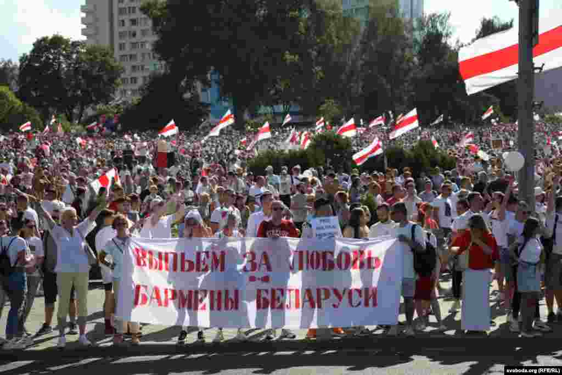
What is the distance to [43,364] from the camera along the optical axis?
1008cm

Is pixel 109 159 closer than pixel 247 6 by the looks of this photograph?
Yes

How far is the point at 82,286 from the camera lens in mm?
10742

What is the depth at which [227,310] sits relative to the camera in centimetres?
1081

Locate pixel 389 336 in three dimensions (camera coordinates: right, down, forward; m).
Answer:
(1.28, 1.74, 10.70)

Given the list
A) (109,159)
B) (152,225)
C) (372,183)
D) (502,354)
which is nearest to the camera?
(502,354)

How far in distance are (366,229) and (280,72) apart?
64294mm

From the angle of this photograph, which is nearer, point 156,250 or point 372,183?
point 156,250

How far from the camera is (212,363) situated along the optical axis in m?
9.91

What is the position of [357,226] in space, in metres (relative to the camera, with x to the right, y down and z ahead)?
(0.96, 0.49, 11.46)

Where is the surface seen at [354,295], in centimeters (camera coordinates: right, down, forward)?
(87, 128, 1084)

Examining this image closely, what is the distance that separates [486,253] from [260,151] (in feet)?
72.1

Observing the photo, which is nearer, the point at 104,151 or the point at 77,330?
the point at 77,330

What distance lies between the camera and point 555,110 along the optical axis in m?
14.2

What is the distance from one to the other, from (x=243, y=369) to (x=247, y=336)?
1.56 m

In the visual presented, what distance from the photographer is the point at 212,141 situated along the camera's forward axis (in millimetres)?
48969

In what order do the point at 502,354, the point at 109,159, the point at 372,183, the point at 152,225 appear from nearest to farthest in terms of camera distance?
the point at 502,354
the point at 152,225
the point at 372,183
the point at 109,159

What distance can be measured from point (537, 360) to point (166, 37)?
69.0m

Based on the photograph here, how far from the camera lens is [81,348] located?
10477mm

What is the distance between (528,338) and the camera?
10.4m

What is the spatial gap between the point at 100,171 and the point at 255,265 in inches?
544

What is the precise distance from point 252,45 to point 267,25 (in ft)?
11.1

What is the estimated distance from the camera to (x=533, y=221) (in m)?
10.7
